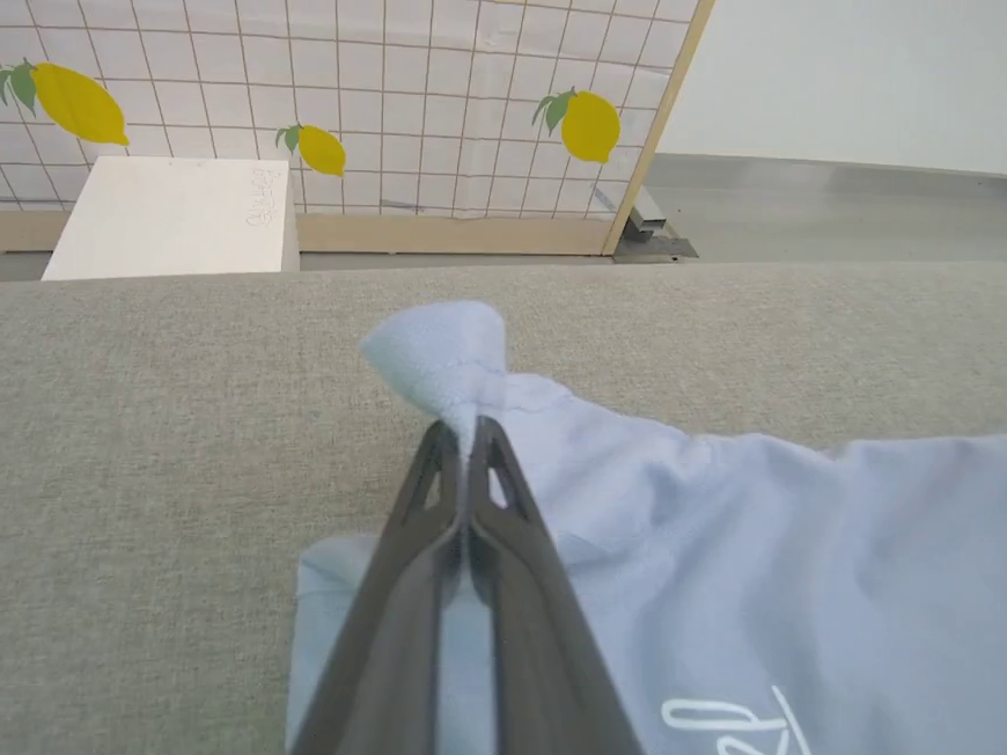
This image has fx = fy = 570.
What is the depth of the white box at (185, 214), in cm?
59.3
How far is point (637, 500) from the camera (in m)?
0.175
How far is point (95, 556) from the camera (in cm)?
15.7
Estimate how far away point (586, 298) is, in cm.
26.5
